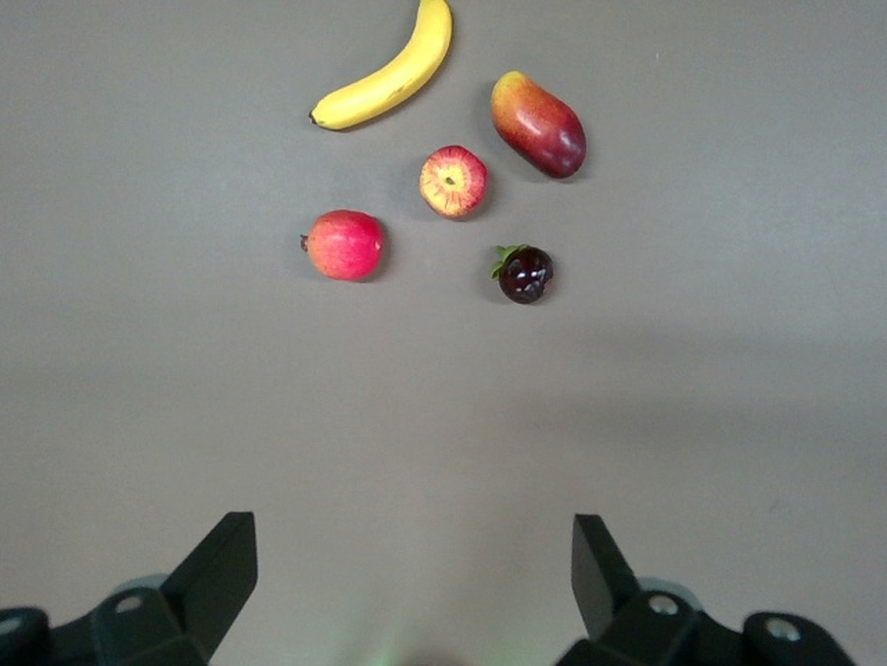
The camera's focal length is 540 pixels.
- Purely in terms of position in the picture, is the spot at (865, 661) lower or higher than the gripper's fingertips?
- lower
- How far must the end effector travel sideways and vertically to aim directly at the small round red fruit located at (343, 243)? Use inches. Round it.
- 4in to the left; 5in up
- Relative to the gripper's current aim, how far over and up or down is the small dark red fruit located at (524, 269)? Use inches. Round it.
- 4in to the right; 4in up
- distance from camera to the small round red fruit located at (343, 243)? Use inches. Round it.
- ~22in
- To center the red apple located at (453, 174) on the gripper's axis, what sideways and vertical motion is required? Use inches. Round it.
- 1in to the right; 8in up
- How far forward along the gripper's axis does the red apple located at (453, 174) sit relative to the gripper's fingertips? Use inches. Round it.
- ~15in
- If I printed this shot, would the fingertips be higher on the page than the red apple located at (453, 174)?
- no
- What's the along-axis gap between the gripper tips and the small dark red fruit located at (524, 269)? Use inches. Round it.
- ~16in
